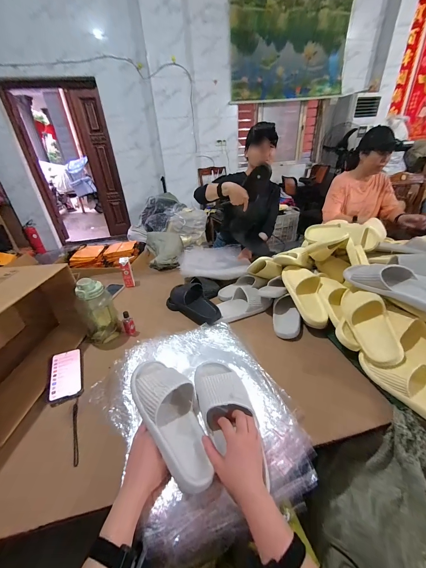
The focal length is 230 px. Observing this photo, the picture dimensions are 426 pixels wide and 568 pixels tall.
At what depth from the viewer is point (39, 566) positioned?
0.842 meters

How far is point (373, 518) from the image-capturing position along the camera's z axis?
48.3cm

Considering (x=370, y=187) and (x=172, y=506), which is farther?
(x=370, y=187)

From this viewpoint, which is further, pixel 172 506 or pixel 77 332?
pixel 77 332

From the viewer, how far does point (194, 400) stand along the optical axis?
538 mm

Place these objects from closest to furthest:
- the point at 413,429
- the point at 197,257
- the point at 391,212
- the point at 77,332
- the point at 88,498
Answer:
the point at 88,498, the point at 413,429, the point at 77,332, the point at 197,257, the point at 391,212

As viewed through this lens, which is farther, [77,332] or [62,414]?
[77,332]

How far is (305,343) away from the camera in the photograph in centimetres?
75.2

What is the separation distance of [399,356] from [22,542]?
1.453 metres

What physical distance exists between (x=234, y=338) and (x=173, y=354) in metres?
0.189

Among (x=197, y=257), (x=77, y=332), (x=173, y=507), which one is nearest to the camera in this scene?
(x=173, y=507)

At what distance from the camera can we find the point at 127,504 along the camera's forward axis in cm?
38.7

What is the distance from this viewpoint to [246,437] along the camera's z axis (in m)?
0.444

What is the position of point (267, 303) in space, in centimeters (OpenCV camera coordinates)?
(21.5, 7.7, 90.4)

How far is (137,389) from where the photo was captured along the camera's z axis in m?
0.516

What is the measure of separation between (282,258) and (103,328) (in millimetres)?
697

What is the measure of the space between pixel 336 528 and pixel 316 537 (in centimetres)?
5.2

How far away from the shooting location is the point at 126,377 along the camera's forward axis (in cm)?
60.0

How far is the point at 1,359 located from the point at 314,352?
3.289 ft

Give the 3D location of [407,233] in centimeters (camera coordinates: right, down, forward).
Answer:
(115.9, -30.4, 135.5)

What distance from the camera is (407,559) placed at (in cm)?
44.1

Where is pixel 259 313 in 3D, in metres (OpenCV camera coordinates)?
(0.181, 0.115, 0.884)

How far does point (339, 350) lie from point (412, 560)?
41.6 cm
